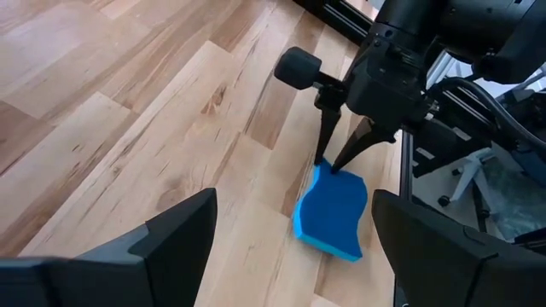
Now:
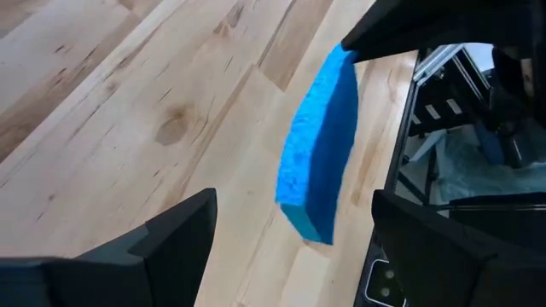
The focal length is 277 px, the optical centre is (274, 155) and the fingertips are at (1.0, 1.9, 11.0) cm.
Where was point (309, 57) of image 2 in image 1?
[293, 115]
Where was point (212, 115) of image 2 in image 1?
[205, 181]
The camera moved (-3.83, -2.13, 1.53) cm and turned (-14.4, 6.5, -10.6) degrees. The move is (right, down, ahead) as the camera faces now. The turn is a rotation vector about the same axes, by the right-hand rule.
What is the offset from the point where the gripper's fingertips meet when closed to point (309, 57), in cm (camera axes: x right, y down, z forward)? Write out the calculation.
In image 1: (293, 115)
Lens distortion: small
Without the rotation = (293, 115) rotated by (14.4, -6.5, 10.6) degrees = (276, 42)
Shift in x = 276 − 309 = -33 px
Pixels from centre = 276 − 274 = 2 px
Depth = (focal length × move right − pixels from centre × move ahead) / shift = (277 × (-3.83) − 2 × 1.53) / (-33) = (-1060.91 − 3.06) / (-33) = -1063.97 / (-33) = 32.2 cm
Right of the camera = (x − centre x) × depth / focal length = (309 − 274) × 32.2 / 277 = 4.1 cm
Down from the camera = (y − centre y) × depth / focal length = (57 − 155) × 32.2 / 277 = -11.4 cm
Offset = (right, down, depth) − fingertips = (4.1, -11.4, 32.2) − (1.0, 1.9, 11.0) = (3.1, -13.3, 21.2) cm
Is that point where the fingertips would close? no
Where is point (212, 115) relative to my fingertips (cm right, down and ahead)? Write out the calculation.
In image 1: (205, 181)
Lens distortion: small
Without the rotation = (205, 181) rotated by (14.4, -6.5, 10.6) degrees = (172, 94)
Shift in x = 172 − 212 = -40 px
Pixels from centre = 172 − 274 = -102 px
Depth = (focal length × move right − pixels from centre × move ahead) / shift = (277 × (-3.83) − (-102) × 1.53) / (-40) = (-1060.91 − (-156.06)) / (-40) = -904.85 / (-40) = 22.6 cm
Right of the camera = (x − centre x) × depth / focal length = (212 − 274) × 22.6 / 277 = -5.1 cm
Down from the camera = (y − centre y) × depth / focal length = (115 − 155) × 22.6 / 277 = -3.3 cm
Offset = (right, down, depth) − fingertips = (-5.1, -3.3, 22.6) − (1.0, 1.9, 11.0) = (-6.1, -5.2, 11.6) cm
Is that point where the fingertips would close? no
